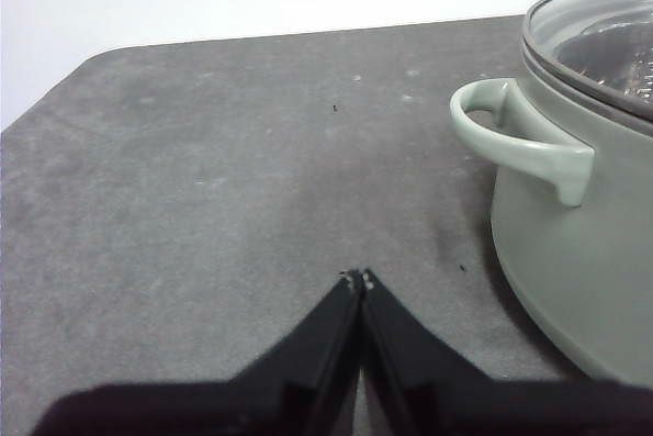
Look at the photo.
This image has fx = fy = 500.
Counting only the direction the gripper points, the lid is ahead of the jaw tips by 0.187m.
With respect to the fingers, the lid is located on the right.
